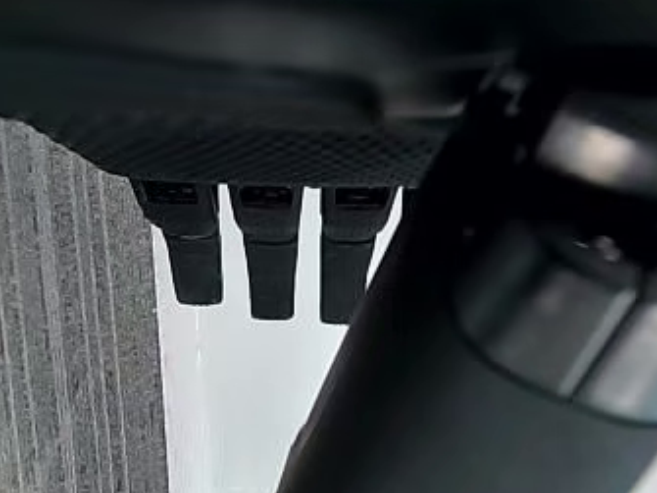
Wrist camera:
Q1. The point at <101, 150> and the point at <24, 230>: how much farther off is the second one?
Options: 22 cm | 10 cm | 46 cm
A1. 46 cm

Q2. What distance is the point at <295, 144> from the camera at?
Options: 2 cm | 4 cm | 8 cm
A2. 8 cm

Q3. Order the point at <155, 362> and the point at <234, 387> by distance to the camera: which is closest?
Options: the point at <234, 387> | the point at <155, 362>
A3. the point at <234, 387>

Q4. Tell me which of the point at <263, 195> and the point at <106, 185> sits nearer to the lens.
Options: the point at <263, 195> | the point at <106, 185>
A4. the point at <263, 195>

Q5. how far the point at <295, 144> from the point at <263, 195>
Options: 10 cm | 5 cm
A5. 5 cm

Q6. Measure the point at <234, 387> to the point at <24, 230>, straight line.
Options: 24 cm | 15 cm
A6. 24 cm

